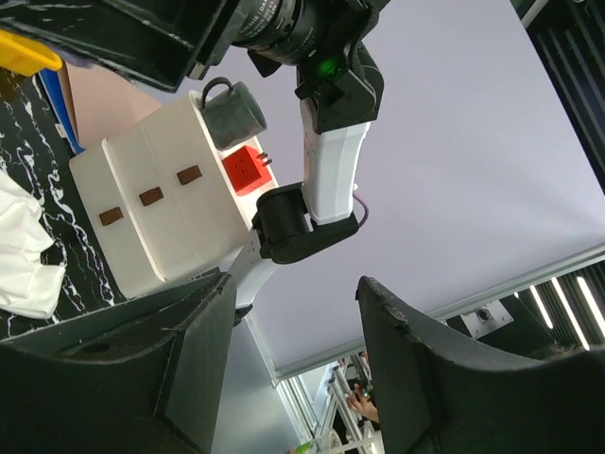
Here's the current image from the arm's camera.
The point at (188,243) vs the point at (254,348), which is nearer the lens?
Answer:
the point at (188,243)
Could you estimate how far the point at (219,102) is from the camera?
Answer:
59 cm
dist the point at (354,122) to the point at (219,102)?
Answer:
34 cm
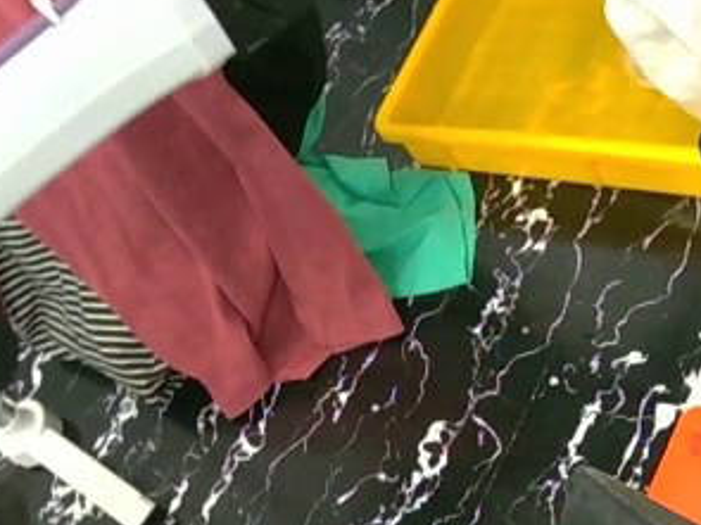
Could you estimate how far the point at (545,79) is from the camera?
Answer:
82 cm
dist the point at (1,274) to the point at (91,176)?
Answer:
21 cm
